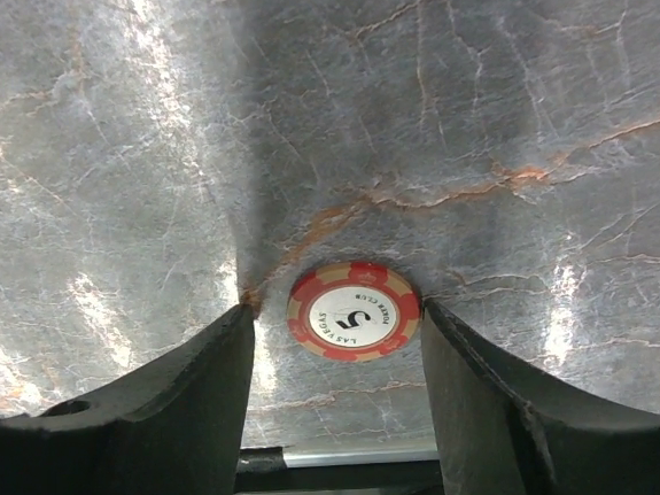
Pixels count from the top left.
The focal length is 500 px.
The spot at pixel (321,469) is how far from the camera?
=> About 0.211 meters.
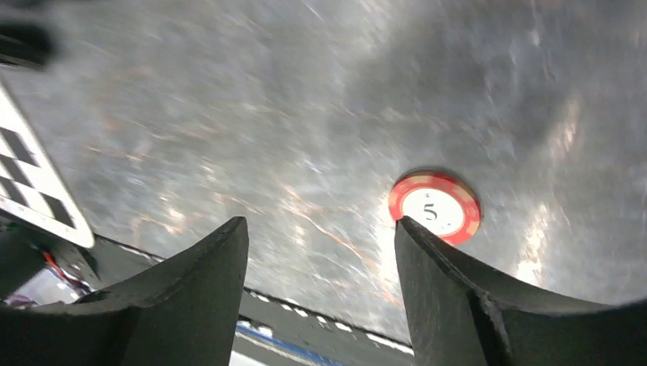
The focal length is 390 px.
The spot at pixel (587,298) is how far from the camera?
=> About 0.162 meters.
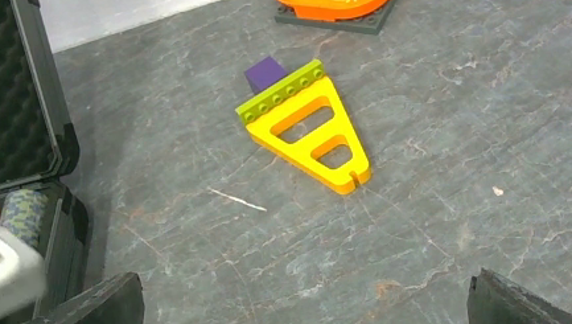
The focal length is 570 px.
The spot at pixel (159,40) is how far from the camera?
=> About 0.718 meters.
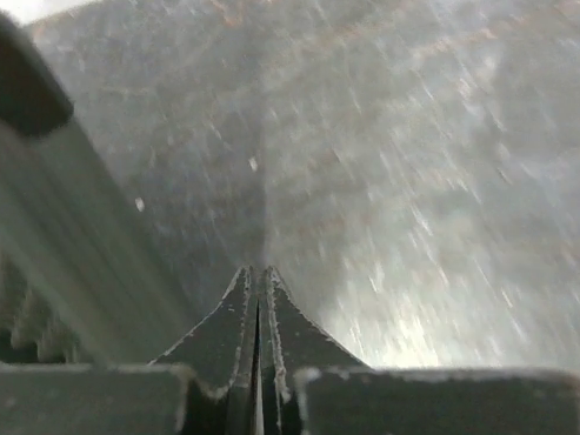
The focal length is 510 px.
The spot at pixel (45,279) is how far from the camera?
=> About 0.163 meters.
